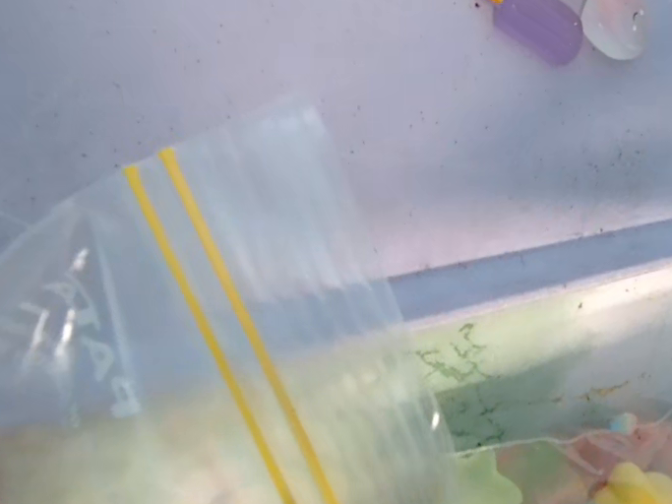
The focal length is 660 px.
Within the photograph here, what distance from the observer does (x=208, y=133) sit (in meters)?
0.145

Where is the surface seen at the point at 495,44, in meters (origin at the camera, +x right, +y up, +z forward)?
(0.043, 0.051, 0.168)

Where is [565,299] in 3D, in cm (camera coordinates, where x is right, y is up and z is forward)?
(6.7, -1.3, 18.4)

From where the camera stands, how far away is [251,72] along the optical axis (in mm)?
148

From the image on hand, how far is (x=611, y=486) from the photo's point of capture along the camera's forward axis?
0.159 meters

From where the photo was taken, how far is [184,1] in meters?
0.142

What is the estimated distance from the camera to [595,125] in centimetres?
18.1

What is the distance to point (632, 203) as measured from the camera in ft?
0.614

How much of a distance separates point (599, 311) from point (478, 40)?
0.083 m

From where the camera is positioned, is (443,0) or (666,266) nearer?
(443,0)

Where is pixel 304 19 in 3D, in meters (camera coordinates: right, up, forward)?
(-0.006, 0.050, 0.151)

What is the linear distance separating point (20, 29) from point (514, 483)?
0.460 ft

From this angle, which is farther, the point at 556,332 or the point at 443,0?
the point at 556,332

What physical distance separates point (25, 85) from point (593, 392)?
162 millimetres

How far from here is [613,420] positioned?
0.193m

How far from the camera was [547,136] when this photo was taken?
0.175 m

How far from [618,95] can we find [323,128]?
3.62 inches

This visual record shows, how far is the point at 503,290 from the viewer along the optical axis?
0.550ft

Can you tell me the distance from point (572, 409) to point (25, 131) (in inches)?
6.03
